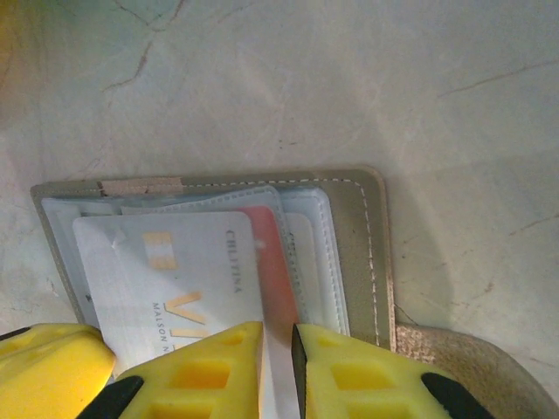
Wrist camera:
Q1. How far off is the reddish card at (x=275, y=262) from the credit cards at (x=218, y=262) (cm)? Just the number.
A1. 1.5

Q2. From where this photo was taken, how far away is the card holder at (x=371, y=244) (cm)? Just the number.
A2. 8.0

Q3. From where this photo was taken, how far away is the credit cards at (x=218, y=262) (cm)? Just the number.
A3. 9.0

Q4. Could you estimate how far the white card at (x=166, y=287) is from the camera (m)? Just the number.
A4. 0.098

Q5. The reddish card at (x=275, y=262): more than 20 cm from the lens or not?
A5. no

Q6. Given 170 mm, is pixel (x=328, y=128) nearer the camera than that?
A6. yes

